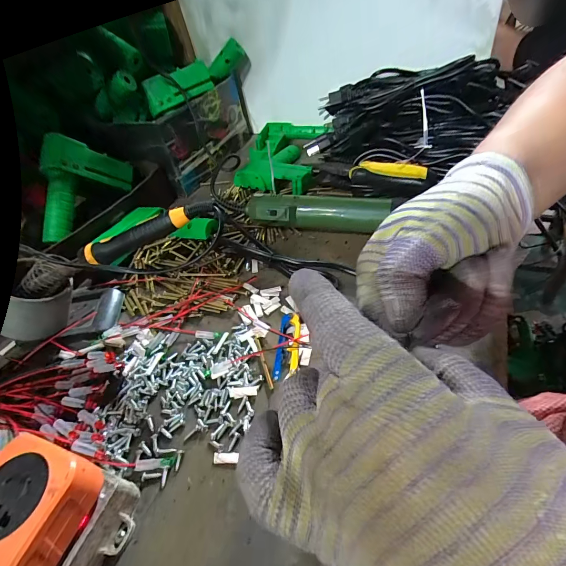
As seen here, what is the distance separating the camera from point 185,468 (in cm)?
23.5

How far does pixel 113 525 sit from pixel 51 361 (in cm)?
18.8

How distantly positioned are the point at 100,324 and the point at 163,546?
22.3 centimetres

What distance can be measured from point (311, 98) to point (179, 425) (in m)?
0.653

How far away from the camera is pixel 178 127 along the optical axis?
48.9 centimetres

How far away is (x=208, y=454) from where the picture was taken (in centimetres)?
24.0

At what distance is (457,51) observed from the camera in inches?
24.42

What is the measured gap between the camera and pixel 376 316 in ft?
0.599

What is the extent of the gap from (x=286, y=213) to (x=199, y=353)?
0.622 ft

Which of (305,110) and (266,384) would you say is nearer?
(266,384)

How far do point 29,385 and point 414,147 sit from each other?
0.531 metres

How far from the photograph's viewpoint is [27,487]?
0.178m

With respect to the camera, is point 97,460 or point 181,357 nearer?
point 97,460

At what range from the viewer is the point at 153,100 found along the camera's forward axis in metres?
0.512

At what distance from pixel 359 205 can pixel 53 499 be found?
1.184 feet

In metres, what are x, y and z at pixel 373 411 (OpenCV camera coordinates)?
(0.027, 0.038, 0.095)

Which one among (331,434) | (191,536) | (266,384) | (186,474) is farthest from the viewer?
(266,384)

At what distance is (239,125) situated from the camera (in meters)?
0.620

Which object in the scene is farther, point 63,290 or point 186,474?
point 63,290

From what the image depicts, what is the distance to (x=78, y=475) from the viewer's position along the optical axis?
183 millimetres

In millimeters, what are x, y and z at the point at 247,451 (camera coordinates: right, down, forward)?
(-15, 70, 134)

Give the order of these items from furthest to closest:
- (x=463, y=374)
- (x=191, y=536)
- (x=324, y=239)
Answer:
(x=324, y=239)
(x=191, y=536)
(x=463, y=374)

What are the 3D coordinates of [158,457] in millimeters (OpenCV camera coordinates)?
(-94, 131, 242)
